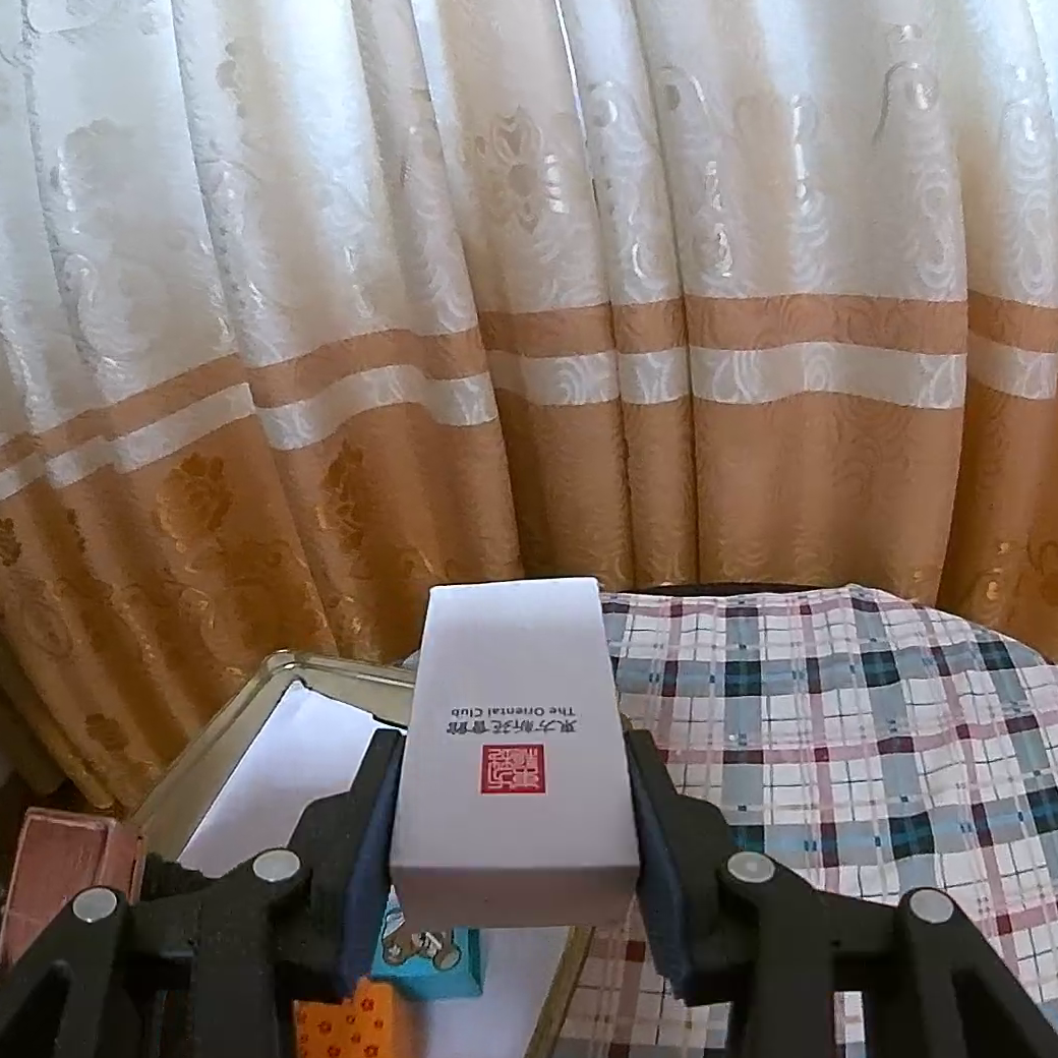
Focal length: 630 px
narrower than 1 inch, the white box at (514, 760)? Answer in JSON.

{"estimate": false}

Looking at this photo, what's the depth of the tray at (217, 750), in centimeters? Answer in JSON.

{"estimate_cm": 28.5}

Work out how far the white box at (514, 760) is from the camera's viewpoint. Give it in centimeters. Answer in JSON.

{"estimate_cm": 10.6}

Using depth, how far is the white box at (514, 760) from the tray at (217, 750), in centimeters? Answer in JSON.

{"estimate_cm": 23.8}

